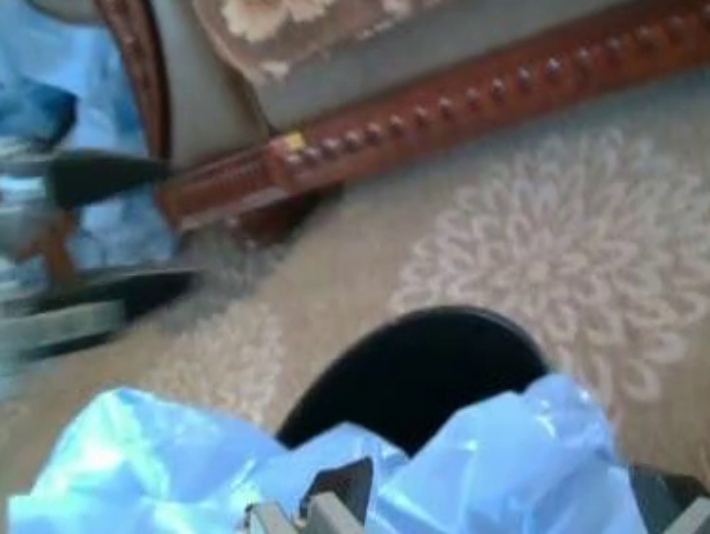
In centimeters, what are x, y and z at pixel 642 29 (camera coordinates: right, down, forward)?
(35.6, -22.3, 72.6)

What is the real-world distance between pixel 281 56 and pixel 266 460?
0.555 metres

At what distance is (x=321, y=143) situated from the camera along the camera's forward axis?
38.56 inches

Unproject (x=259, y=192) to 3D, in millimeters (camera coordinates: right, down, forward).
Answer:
(-152, -91, 1063)

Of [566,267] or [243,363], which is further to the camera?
[243,363]

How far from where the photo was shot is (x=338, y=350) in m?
0.897

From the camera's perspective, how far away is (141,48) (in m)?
0.988

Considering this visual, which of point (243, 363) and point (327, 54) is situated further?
point (243, 363)

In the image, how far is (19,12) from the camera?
1.494m

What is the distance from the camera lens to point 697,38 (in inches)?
27.70

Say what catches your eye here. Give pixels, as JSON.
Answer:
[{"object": "bag", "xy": [475, 468]}]

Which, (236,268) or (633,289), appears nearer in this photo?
(633,289)

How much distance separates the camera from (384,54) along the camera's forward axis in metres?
0.875

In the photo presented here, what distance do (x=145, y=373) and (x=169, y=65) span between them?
0.394m

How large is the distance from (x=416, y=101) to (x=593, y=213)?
0.911 feet

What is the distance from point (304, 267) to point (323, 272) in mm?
53

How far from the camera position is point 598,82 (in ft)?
2.541

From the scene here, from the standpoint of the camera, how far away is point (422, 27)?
32.81 inches
